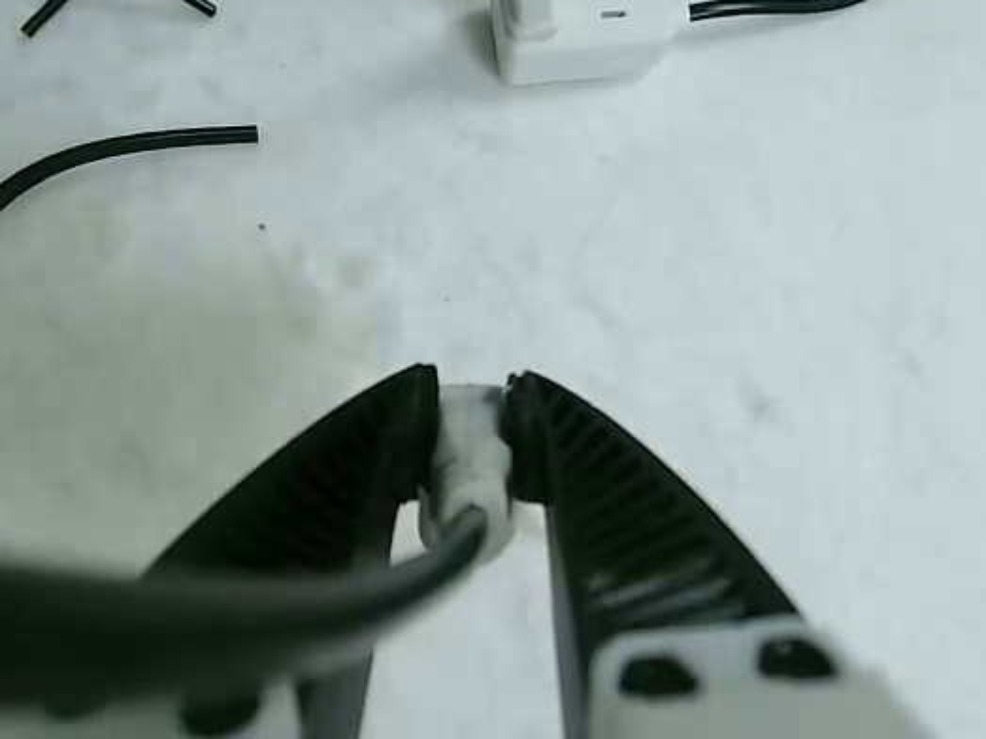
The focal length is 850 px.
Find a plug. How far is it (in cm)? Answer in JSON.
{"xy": [617, 14], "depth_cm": 23.7}
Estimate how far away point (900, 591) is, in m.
0.213
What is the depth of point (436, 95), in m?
0.246
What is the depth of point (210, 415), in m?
0.211
